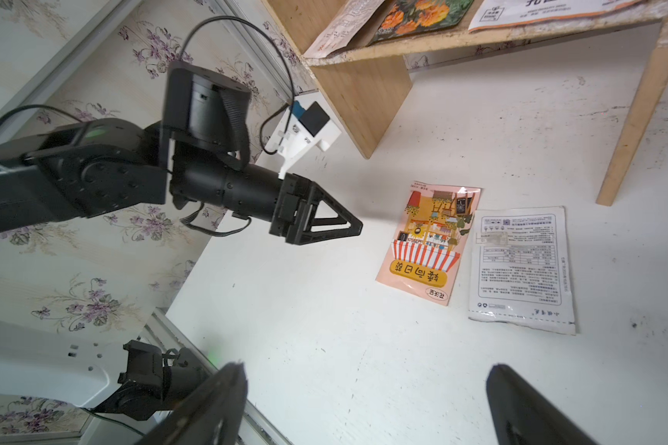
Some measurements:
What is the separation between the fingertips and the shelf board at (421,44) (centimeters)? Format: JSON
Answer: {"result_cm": 29.0}
